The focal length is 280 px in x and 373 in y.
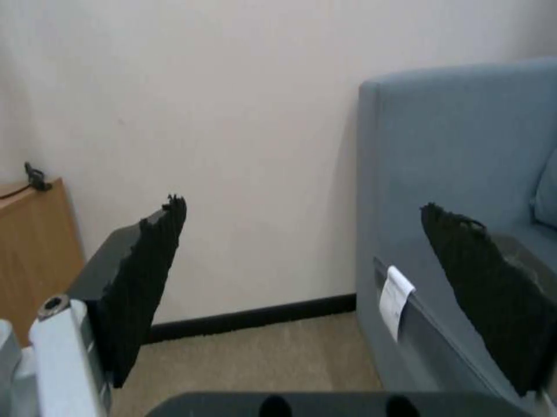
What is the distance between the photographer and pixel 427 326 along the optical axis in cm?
46.3

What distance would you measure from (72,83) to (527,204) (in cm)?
118.0

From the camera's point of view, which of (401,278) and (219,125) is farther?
(219,125)

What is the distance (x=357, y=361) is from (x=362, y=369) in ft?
0.083

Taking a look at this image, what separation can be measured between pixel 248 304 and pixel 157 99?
551mm

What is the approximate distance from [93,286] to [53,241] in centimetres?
82.5

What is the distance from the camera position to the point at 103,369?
0.074m

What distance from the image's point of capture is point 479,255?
0.092 meters

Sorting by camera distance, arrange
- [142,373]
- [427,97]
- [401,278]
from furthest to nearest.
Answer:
[142,373]
[427,97]
[401,278]

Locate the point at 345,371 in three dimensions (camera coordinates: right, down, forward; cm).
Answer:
(18.9, 35.4, 80.7)

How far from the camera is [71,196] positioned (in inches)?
31.56

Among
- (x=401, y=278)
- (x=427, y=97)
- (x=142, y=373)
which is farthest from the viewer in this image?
(x=142, y=373)

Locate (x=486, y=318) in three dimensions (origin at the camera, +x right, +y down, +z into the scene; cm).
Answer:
(6.6, 2.7, 8.9)

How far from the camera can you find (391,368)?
659 millimetres

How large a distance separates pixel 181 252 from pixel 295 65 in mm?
536

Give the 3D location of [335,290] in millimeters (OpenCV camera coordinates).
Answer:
(191, 216, 976)

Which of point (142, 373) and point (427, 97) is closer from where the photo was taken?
point (427, 97)

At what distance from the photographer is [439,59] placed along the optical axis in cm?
81.2

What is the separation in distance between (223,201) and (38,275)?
18.14 inches

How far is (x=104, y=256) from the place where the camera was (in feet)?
0.291

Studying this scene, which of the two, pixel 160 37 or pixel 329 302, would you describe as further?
pixel 329 302

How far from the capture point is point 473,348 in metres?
0.394

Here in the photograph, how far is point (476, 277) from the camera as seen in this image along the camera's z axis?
9.3 cm
